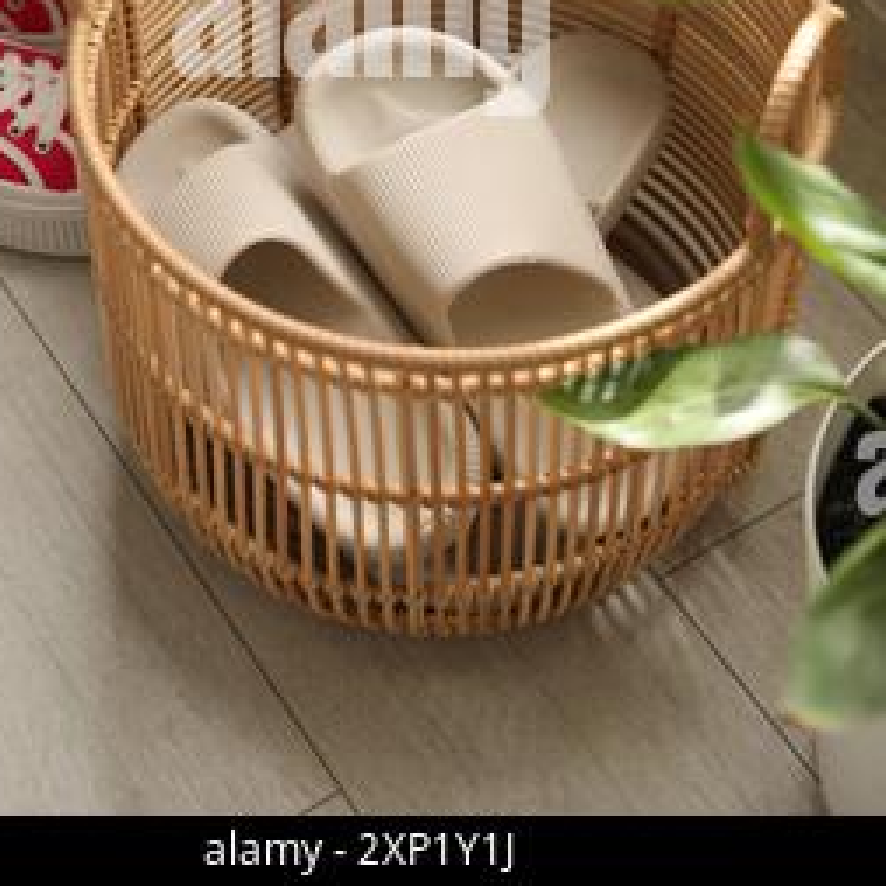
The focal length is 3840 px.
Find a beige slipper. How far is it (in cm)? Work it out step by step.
Location: (309, 285)
Endpoints: (176, 106), (421, 551)
Size in the image = √((421 - 176)² + (551 - 106)²) = 508 px
Real size ≈ 26.7 cm
Distance from the camera = focal length × real size / size in the image = 3840 × 26.7 / 508 = 201.8 cm
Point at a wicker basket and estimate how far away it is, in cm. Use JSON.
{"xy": [418, 390], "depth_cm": 184.2}
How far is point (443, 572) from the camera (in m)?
1.943
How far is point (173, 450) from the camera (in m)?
2.006
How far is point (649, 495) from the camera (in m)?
1.953
